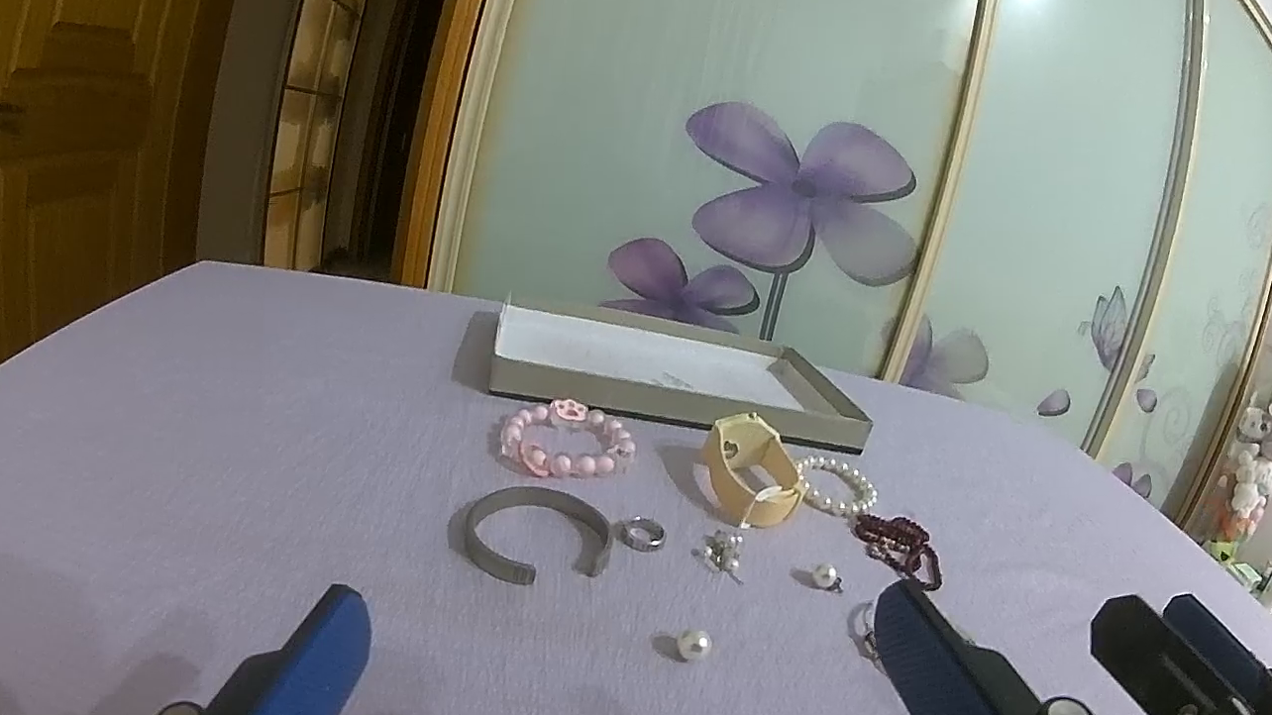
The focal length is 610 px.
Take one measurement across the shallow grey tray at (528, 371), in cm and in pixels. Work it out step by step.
True span ~ 31.0 cm
Edge pixels: (493, 343), (853, 402)
Span in pixels = sqrt((853 - 493)**2 + (402 - 343)**2) = 365 px
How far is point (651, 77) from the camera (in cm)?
82.2
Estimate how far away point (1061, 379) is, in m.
1.202
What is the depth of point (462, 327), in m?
0.517
